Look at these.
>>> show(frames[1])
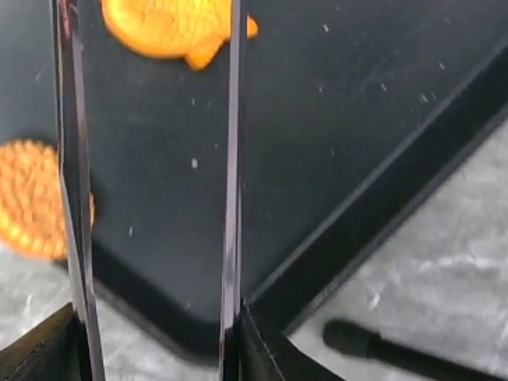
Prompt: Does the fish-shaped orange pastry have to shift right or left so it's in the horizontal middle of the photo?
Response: right

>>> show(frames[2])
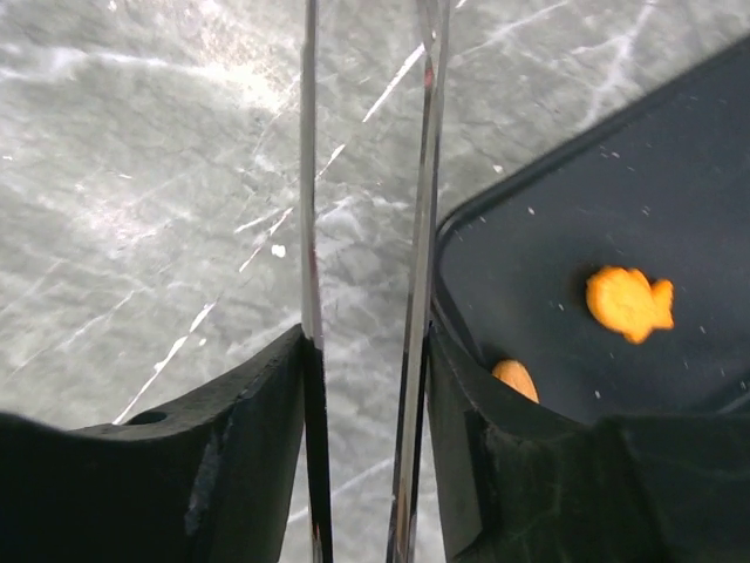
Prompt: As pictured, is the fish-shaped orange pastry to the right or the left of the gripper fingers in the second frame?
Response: right

